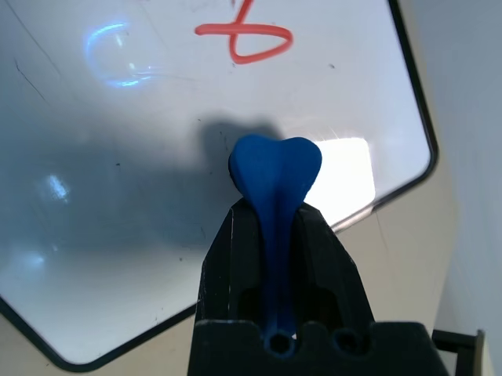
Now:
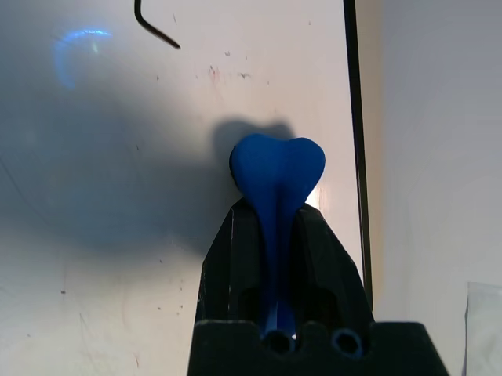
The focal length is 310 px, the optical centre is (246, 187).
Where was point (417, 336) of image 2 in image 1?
on the gripper
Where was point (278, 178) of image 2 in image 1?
moved
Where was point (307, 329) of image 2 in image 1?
on the gripper
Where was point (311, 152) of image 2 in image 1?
on the gripper
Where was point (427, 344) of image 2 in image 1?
on the gripper
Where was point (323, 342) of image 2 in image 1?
on the gripper
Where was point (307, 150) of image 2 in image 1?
on the gripper
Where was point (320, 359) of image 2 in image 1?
on the gripper
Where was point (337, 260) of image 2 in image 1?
on the gripper
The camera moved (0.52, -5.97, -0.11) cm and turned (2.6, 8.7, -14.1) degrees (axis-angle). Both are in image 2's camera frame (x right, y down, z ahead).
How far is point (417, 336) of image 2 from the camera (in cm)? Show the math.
Match in image 1: it moves with the camera, so can't triangulate
Estimated depth ≈ 6.2 cm
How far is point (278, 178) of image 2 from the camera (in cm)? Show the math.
Match in image 1: it moved, so can't triangulate
Estimated depth ≈ 11.4 cm
